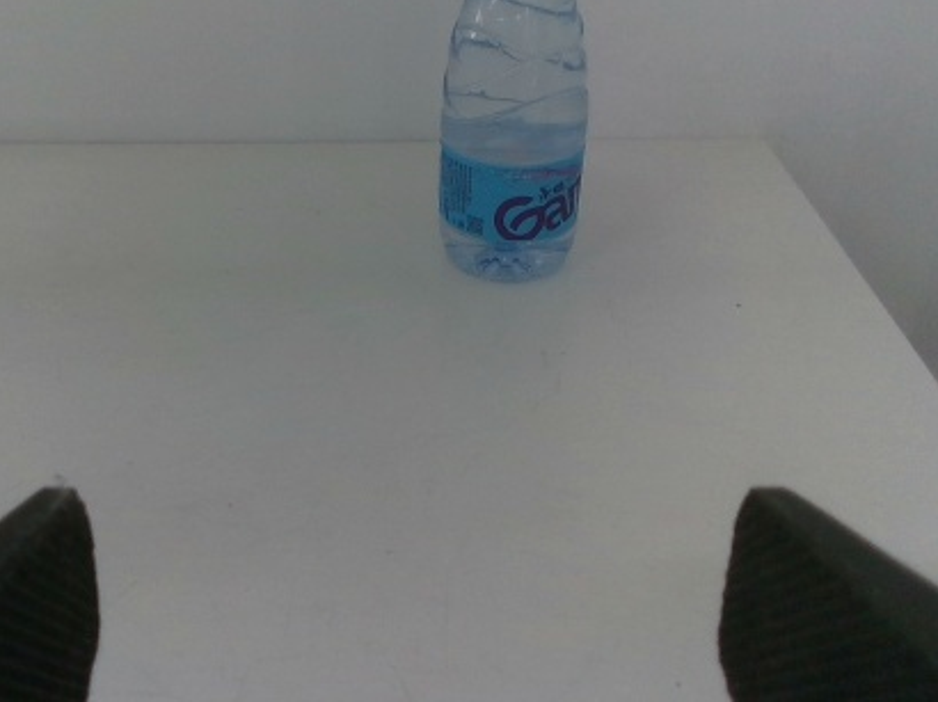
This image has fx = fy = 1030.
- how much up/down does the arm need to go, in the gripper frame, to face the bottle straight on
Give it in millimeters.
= up: 18
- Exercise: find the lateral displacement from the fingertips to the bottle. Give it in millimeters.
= right: 60
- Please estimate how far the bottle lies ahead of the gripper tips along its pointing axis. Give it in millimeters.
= 341
